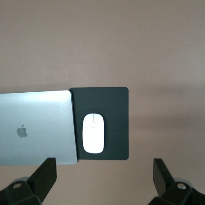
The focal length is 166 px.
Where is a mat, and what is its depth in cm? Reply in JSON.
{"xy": [116, 124], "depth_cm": 45.7}
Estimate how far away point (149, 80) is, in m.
0.438
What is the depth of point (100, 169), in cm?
47.7
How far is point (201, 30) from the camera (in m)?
0.415
